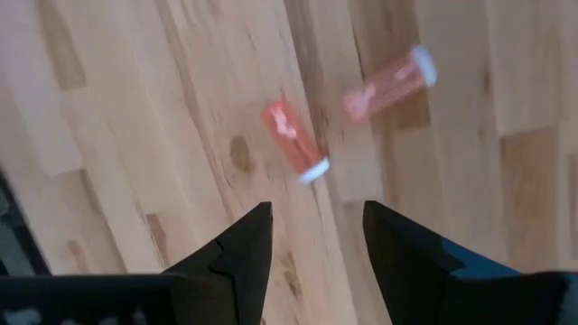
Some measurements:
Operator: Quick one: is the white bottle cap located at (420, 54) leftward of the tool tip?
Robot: no
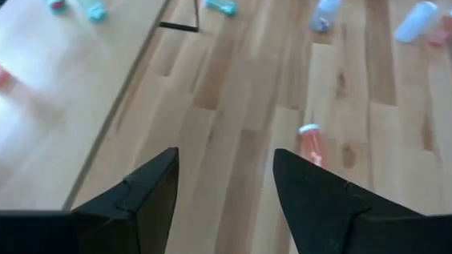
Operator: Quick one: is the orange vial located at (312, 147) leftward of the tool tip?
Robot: no
